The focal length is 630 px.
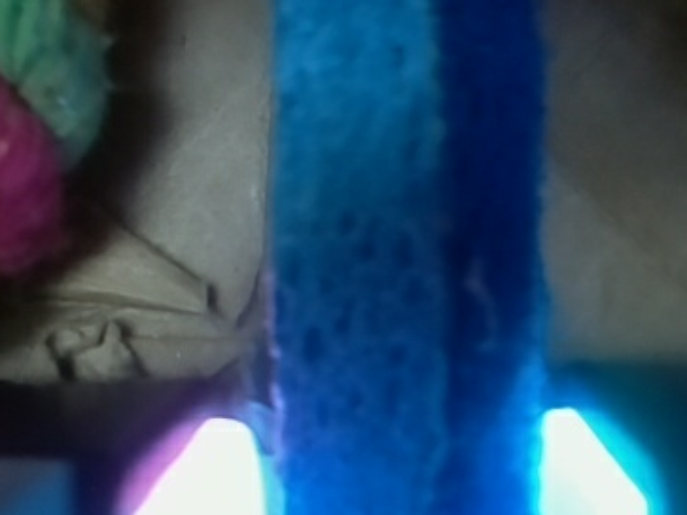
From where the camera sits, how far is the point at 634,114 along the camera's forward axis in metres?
0.083

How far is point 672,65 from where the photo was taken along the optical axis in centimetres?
8.2

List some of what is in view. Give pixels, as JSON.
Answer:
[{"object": "bright sky-blue rectangular foam sponge", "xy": [404, 283]}]

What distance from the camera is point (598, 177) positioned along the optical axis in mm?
83

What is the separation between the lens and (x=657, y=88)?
3.25 inches

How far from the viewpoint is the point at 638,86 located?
8.2 centimetres
